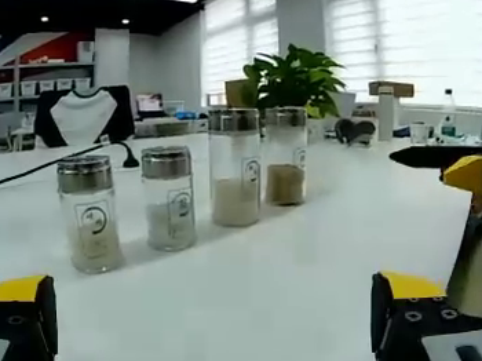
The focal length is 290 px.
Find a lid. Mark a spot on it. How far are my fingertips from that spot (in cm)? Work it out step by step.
Where the fingertips would meet: at (209, 263), depth ≈ 12.4 cm
Lid: at (226, 120), depth ≈ 28.1 cm
Ahead = object depth − fingertip depth = 28.1 − 12.4 = 15.7 cm
Right of the fingertips ≈ 1.3 cm
Down from the fingertips ≈ -8.1 cm
Straight-line distance = √(ahead² + right² + down²) = √(15.7² + 1.3² + (-8.1)²) = 17.7 cm
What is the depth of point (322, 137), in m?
0.984
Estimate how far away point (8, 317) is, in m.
0.065
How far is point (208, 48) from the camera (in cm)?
417.8
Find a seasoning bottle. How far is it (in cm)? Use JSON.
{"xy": [83, 175], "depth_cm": 19.1}
